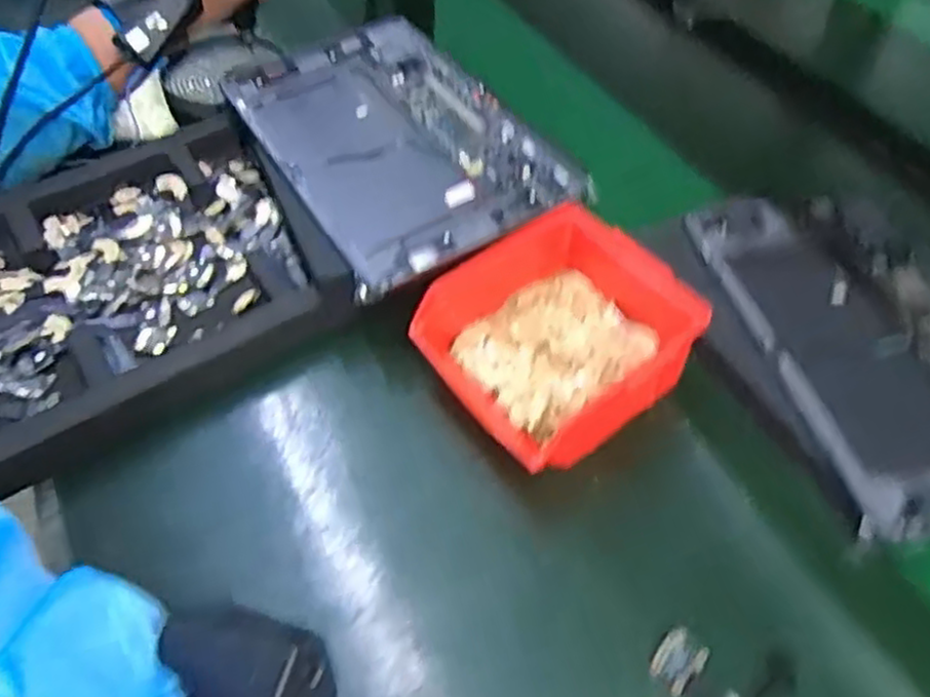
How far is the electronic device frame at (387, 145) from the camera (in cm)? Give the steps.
Edges: (355, 297), (589, 180)
Physical size ≈ 19.4 cm
Size in pixels = √((589 - 355)² + (297 - 180)²) = 262 px
Focal length ≈ 750 px
Distance = focal length · physical size / size in pixels = 750 · 19.4 / 262 = 55.5 cm
